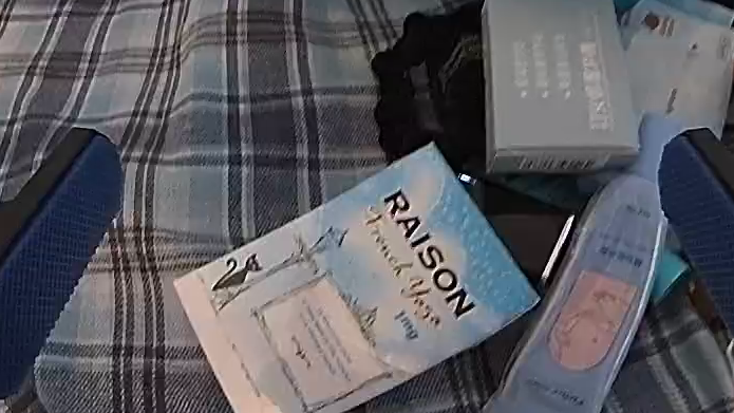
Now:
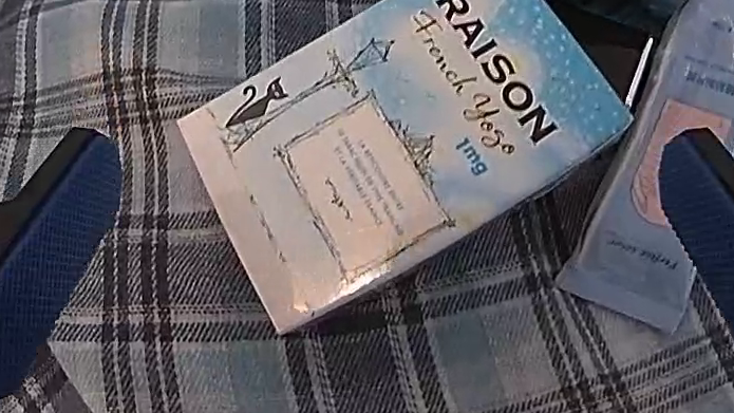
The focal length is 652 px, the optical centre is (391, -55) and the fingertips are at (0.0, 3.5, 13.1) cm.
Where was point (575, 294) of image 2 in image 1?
out of view
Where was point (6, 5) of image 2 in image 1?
[18, 150]
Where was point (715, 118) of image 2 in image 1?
[622, 285]
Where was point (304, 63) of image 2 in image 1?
[276, 243]
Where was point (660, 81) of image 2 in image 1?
[576, 255]
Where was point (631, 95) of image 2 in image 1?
[547, 269]
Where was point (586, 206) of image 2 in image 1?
[512, 350]
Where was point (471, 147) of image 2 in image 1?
[406, 318]
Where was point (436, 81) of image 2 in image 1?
[380, 265]
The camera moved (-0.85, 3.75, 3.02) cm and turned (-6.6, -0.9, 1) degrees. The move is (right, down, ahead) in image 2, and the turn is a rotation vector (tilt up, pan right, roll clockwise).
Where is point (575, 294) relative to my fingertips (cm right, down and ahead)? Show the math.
In image 1: out of view, so can't triangulate
Estimated depth ≈ 14.2 cm
Right of the camera ≈ 4.6 cm
Down from the camera ≈ 8.8 cm
From the fingertips = (right, down, depth) - fingertips = (4.6, 8.8, 14.2) - (0.0, 3.5, 13.1) = (4.6, 5.3, 1.1) cm
Between the fingers? no
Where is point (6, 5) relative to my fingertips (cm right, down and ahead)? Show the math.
In image 1: (18, 150)
Lens distortion: too large to triangulate
Estimated depth ≈ 19.8 cm
Right of the camera ≈ -13.4 cm
Down from the camera ≈ 2.1 cm
From the fingertips = (right, down, depth) - fingertips = (-13.4, 2.1, 19.8) - (0.0, 3.5, 13.1) = (-13.4, -1.4, 6.7) cm
Between the fingers? no
